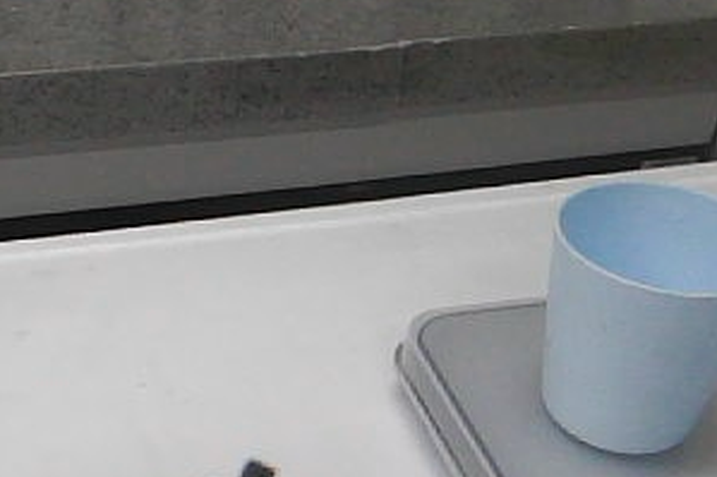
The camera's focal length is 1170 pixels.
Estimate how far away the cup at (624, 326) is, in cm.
43.6
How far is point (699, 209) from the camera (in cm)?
44.1
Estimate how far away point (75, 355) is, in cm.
54.6
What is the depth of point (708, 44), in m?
0.662
